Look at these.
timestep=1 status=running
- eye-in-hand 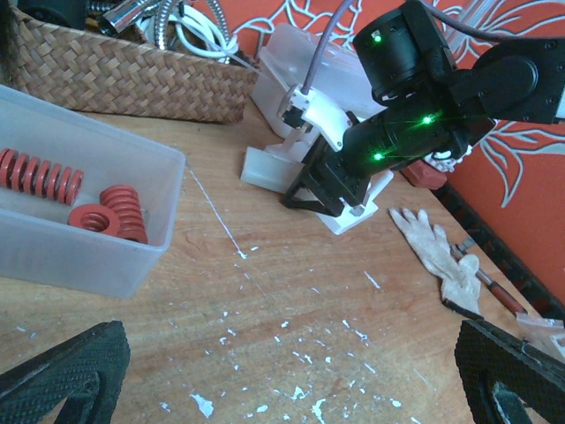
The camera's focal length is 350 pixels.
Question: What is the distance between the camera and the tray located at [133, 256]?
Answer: 208 millimeters

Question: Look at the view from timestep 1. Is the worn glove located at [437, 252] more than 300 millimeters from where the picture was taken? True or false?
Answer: True

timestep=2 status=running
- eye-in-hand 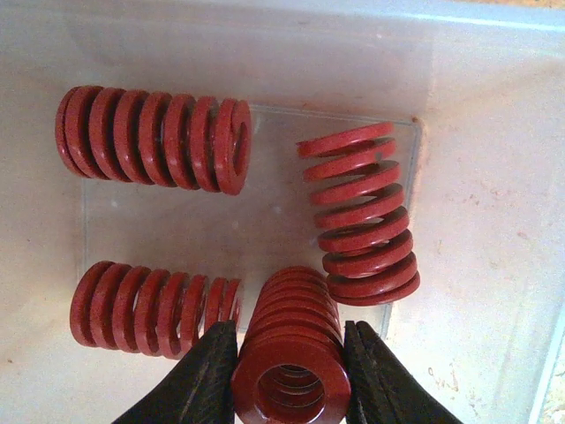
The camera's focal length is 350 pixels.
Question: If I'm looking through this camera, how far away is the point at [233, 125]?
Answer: 98 millimeters

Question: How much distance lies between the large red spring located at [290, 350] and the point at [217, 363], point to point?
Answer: 18 millimeters

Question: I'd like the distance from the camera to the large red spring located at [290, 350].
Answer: 79 millimeters

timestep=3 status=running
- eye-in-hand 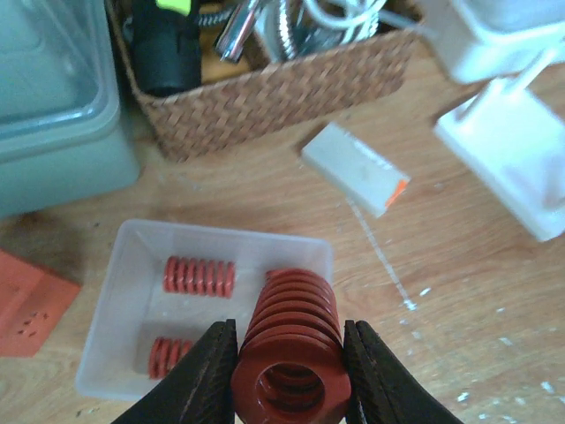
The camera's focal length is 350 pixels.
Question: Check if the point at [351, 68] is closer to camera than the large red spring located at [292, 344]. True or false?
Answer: False

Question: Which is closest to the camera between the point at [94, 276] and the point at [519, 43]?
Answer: The point at [94, 276]

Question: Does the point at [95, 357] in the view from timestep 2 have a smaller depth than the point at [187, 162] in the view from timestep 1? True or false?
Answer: True

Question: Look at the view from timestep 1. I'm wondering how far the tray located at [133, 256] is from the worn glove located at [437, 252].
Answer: 464 millimeters

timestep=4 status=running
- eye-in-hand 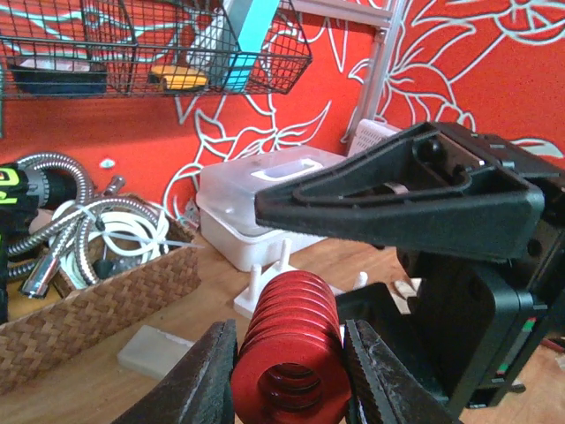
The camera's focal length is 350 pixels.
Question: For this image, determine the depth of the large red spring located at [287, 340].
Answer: 79 millimeters

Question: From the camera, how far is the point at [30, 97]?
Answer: 306 millimeters

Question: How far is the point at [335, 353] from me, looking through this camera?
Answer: 81 millimeters

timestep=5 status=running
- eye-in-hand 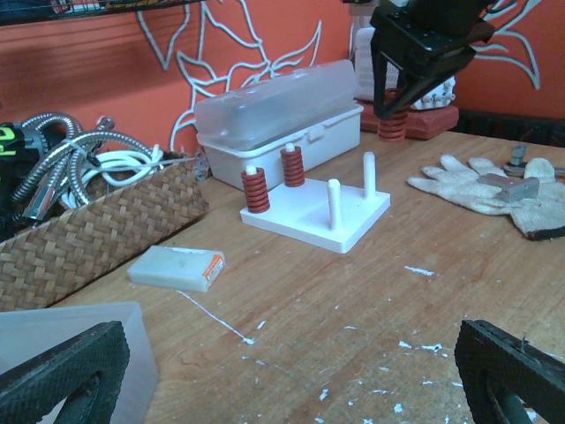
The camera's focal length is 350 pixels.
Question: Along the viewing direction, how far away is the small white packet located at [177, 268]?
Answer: 363 millimeters

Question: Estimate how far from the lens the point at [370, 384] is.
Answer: 239 millimeters

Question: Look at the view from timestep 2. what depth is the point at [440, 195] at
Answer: 121 millimeters

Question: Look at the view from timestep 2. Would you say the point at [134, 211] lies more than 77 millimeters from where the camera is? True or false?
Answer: True

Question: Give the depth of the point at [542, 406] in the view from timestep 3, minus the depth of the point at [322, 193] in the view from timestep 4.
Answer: 151 millimeters

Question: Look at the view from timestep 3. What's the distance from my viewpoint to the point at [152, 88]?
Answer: 254 millimeters

